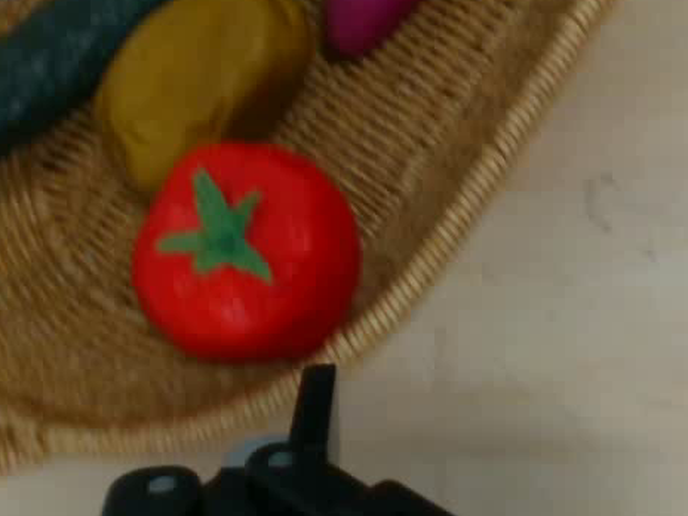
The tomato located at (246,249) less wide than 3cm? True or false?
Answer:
false
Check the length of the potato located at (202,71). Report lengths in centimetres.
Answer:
8.0cm
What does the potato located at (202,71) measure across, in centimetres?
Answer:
4.6cm
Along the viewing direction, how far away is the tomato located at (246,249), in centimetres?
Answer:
27.6cm
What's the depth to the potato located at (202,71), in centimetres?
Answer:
29.9cm
